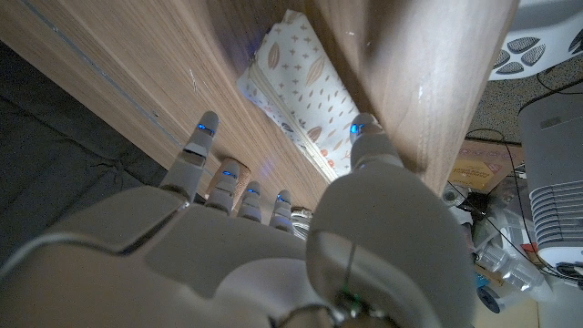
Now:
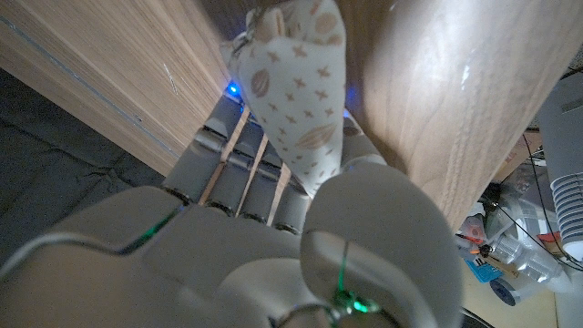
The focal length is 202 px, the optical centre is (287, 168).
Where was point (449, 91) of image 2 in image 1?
[414, 104]
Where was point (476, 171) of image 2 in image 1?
[441, 169]
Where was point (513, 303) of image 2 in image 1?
[498, 311]
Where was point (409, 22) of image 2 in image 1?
[383, 54]
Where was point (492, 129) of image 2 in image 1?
[447, 134]
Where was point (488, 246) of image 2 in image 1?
[475, 254]
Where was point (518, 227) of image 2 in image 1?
[502, 236]
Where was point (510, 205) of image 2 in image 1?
[496, 215]
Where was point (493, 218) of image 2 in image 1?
[480, 227]
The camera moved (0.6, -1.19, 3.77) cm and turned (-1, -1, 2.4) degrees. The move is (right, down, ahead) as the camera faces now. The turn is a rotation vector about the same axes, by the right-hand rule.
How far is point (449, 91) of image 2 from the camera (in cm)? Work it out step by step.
In image 1: (414, 104)
Lens distortion: small
Corrected for the turn = (414, 104) rotated by (1, 1, -2.4) degrees = (417, 94)
Disparity in x = 417 - 449 = -32 px
Pixels from centre = 417 - 287 = 130 px
Depth = (focal length * move right - pixels from centre * move ahead) / disparity = (202 * 0.6 - 130 * 3.77) / (-32) = (121.2 - 490.1) / (-32) = -368.9 / (-32) = 11.5 cm
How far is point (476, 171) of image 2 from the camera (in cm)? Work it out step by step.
In image 1: (441, 169)
Lens distortion: small
Corrected for the turn = (441, 169) rotated by (1, 1, -2.4) degrees = (447, 159)
Disparity in x = 447 - 476 = -29 px
Pixels from centre = 447 - 287 = 160 px
Depth = (focal length * move right - pixels from centre * move ahead) / disparity = (202 * 0.6 - 160 * 3.77) / (-29) = (121.2 - 603.2) / (-29) = -482 / (-29) = 16.6 cm
